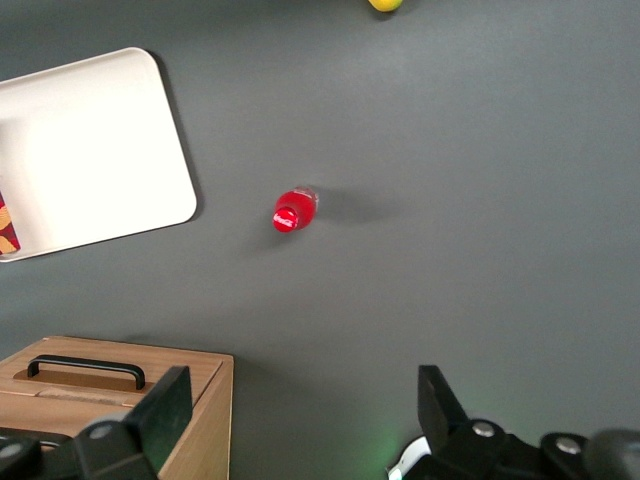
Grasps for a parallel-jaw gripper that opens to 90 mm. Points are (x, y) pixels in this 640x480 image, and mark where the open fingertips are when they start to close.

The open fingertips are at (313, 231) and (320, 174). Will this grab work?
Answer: No

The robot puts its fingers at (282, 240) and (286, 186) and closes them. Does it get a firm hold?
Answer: Yes

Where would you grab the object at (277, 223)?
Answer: [[260, 211], [319, 211]]

